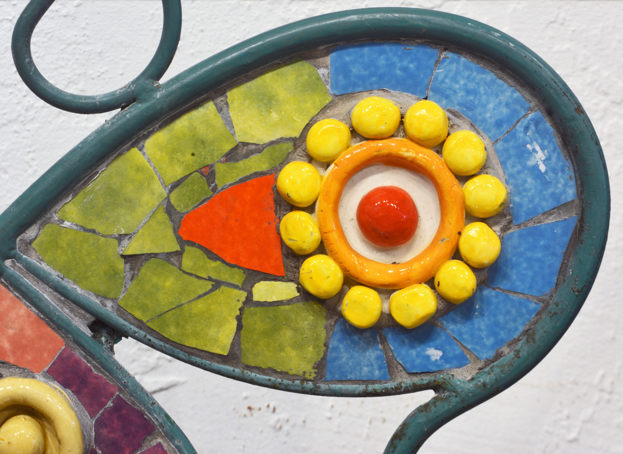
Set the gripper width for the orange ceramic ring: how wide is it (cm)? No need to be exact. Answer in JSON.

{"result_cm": 8}

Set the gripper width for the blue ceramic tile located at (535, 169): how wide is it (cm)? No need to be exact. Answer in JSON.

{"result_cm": 4}

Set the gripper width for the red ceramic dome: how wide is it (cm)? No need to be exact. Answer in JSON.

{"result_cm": 3}

